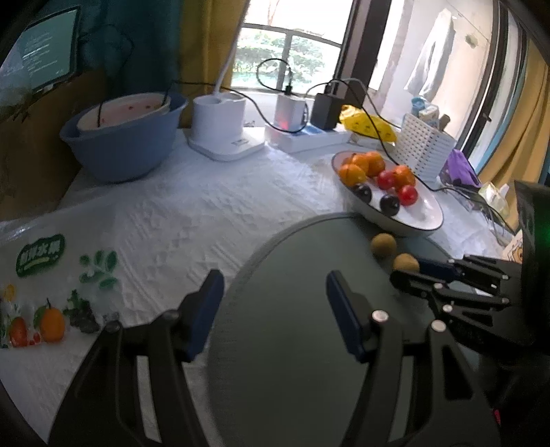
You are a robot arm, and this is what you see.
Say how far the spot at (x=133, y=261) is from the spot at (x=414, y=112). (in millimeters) Looks like 490 mm.
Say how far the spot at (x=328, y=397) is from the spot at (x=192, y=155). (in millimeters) Looks like 306 mm.
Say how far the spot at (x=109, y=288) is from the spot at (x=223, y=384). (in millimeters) Looks like 110 mm.
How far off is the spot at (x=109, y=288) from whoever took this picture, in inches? It's roughly 4.8 in from the lens.
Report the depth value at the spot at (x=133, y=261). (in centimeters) 14.5 cm.
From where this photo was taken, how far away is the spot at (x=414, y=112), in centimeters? That's 30.3 cm.
